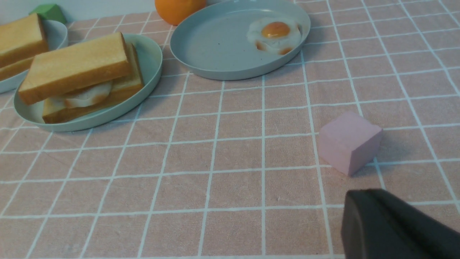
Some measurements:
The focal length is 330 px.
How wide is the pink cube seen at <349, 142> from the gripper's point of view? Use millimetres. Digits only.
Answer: 50
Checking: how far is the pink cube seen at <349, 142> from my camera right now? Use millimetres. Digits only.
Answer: 252
